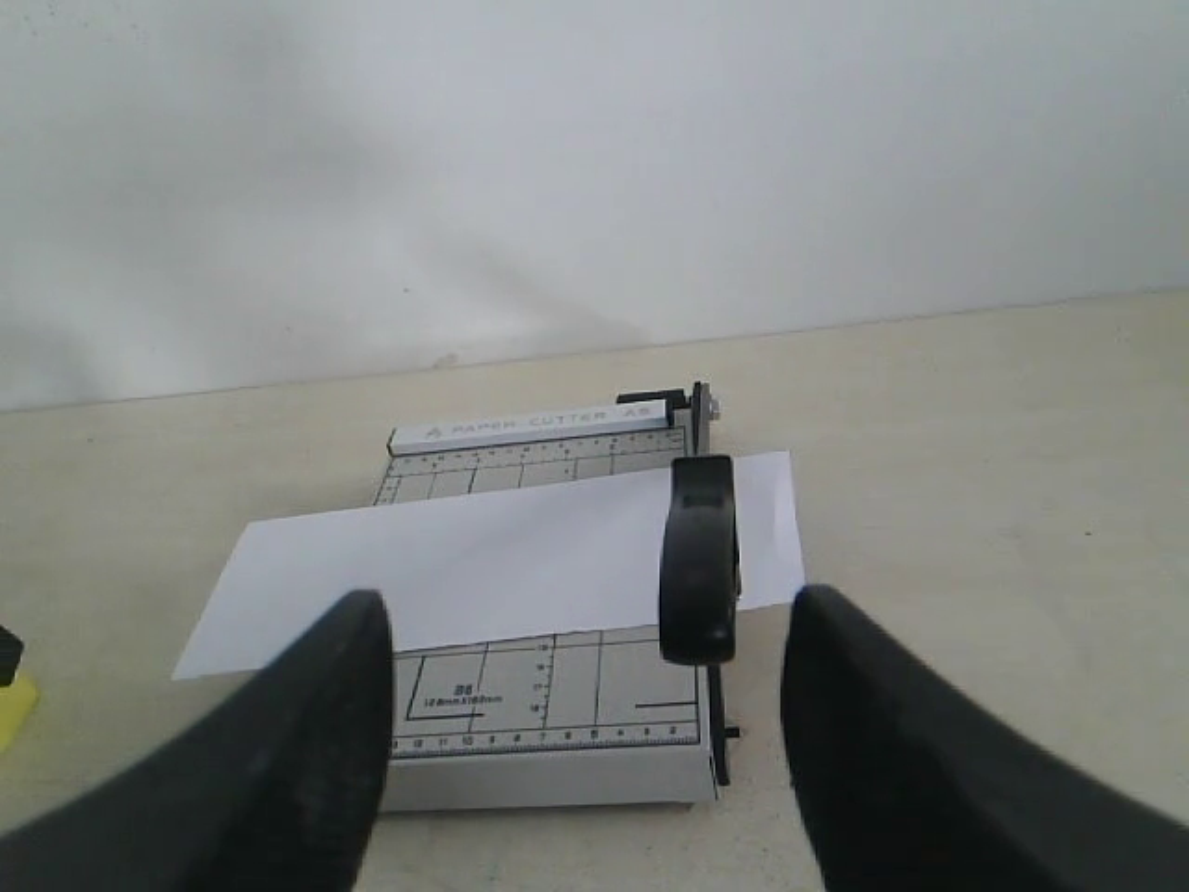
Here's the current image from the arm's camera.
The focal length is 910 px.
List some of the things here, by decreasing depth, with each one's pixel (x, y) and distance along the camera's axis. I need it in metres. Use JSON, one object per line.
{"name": "white paper sheet", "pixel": [558, 558], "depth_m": 0.436}
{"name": "paper cutter", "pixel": [591, 718], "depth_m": 0.357}

